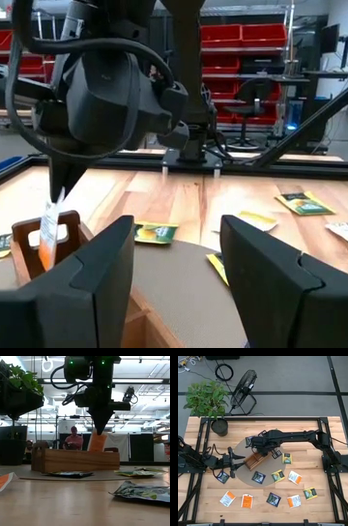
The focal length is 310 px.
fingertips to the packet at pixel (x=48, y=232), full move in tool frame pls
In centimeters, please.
left by 10.1, down by 8.6 and forward by 14.7
